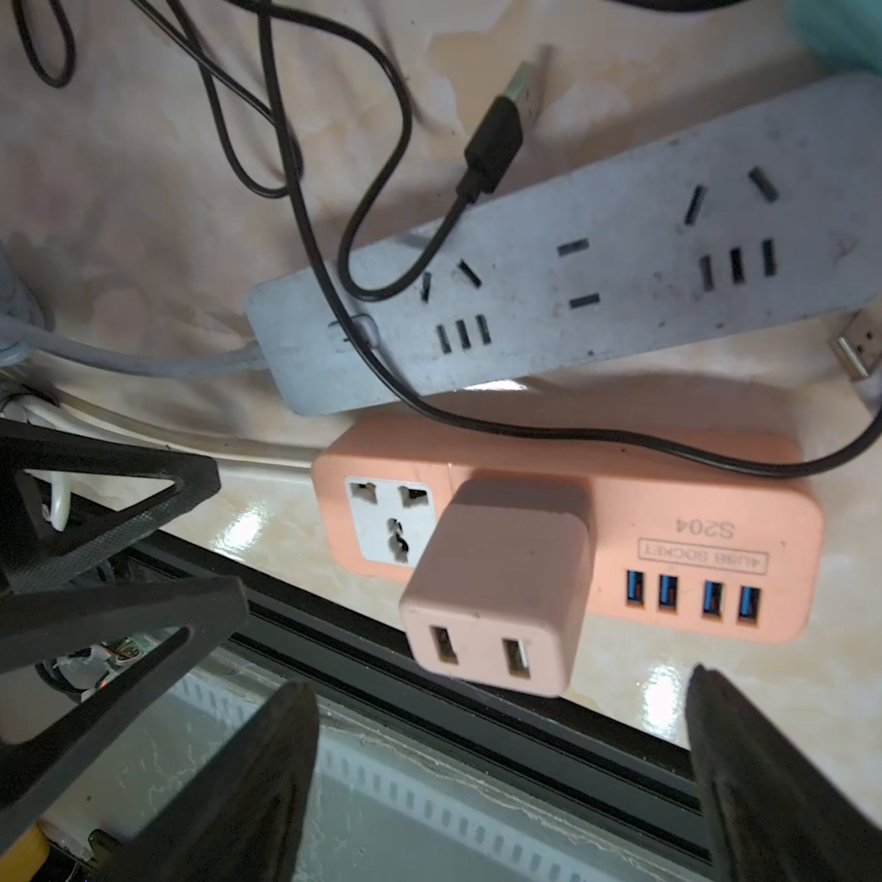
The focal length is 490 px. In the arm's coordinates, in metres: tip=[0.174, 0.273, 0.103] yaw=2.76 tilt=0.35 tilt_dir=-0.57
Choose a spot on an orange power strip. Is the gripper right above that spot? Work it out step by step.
Orange power strip: at (726, 527)
Spot straight below the gripper: (528, 645)
Error right in the picture ≈ 0.042 m
Error up in the picture ≈ 0.007 m
Picture right, in the arm's axes = (cos(yaw), sin(yaw)) = (cos(2.76), sin(2.76)) = (-0.928, 0.372)
Picture up, in the arm's axes = (-sin(yaw), cos(yaw)) = (-0.372, -0.928)
Move = error right × picture right + error up × picture up = 0.042 × (-0.928, 0.372) + 0.007 × (-0.372, -0.928) = (-0.042, 0.009) m
Goal = tip + move = (0.174, 0.273) + (-0.042, 0.009) = (0.132, 0.282) m
Length of the move = √((-0.042)² + 0.009²) = 0.043 m
Lined up (within 0.02 m)? 0.043 ≥ 0.02, so no
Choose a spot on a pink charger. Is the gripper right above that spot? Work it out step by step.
Pink charger: at (502, 589)
Spot straight below the gripper: (528, 645)
Error right in the picture ≈ -0.007 m
Error up in the picture ≈ 0.008 m
Picture right, in the arm's axes = (cos(yaw), sin(yaw)) = (cos(2.76), sin(2.76)) = (-0.928, 0.372)
Picture up, in the arm's axes = (-sin(yaw), cos(yaw)) = (-0.372, -0.928)
Move = error right × picture right + error up × picture up = -0.007 × (-0.928, 0.372) + 0.008 × (-0.372, -0.928) = (0.004, -0.010) m
Goal = tip + move = (0.174, 0.273) + (0.004, -0.010) = (0.178, 0.263) m
Length of the move = √(0.004² + (-0.010)²) = 0.011 m
Lined up (within 0.02 m)? 0.011 < 0.02, so yes
